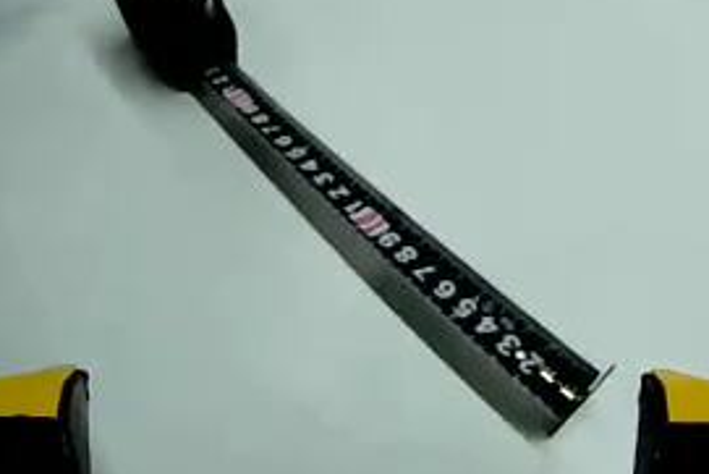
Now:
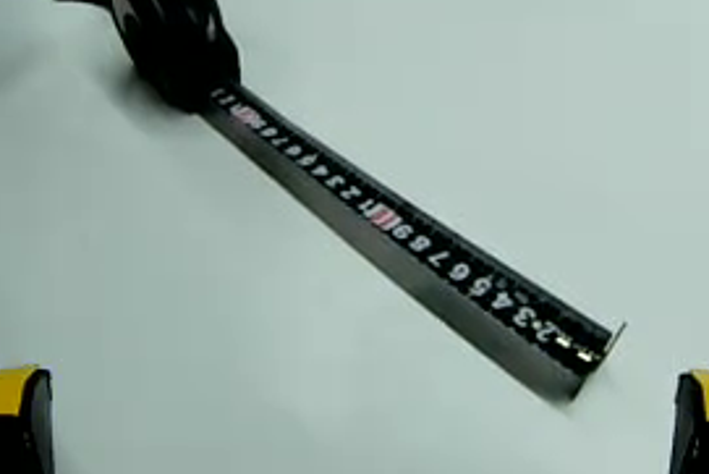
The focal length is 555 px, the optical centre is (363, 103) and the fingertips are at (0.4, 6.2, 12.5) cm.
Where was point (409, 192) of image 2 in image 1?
[396, 198]
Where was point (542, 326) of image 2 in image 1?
[527, 356]
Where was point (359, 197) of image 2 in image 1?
[347, 198]
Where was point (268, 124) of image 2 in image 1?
[260, 110]
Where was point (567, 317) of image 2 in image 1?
[554, 349]
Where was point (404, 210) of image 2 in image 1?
[392, 216]
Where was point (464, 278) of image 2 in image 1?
[449, 297]
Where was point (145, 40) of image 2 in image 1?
[139, 12]
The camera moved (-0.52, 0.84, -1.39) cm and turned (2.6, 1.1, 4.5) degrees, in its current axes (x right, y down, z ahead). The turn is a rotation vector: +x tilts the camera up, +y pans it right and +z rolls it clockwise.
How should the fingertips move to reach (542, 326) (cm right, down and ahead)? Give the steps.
In image 1: (527, 356)
Lens distortion: too large to triangulate
Depth by eye ≈ 16.9 cm
Right of the camera ≈ 6.0 cm
Down from the camera ≈ 7.5 cm
Offset = (right, down, depth) − fingertips = (6.0, 7.5, 16.9) − (0.4, 6.2, 12.5) = (5.6, 1.3, 4.4) cm
Between the fingers? no
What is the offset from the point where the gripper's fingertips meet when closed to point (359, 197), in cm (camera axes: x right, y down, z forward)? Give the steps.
In image 1: (347, 198)
Lens distortion: small
With the camera's turn undone = (347, 198) rotated by (-2.6, -1.1, -4.5) degrees = (345, 226)
Disparity in y = 226 − 197 = 29 px
Pixels from centre = 226 − 103 = 123 px
Depth = (focal length × move down − pixels from centre × move ahead) ÷ disparity = (555 × 0.84 − 123 × (-1.39)) ÷ 29 = (466.2 − (-170.97)) ÷ 29 = 637.17 ÷ 29 = 22.0 cm
Right of the camera = (x − centre x) × depth ÷ focal length = (359 − 363) × 22.0 ÷ 555 = -0.2 cm
Down from the camera = (y − centre y) × depth ÷ focal length = (197 − 103) × 22.0 ÷ 555 = 3.7 cm
Offset = (right, down, depth) − fingertips = (-0.2, 3.7, 22.0) − (0.4, 6.2, 12.5) = (-0.6, -2.5, 9.5) cm
Between the fingers? no
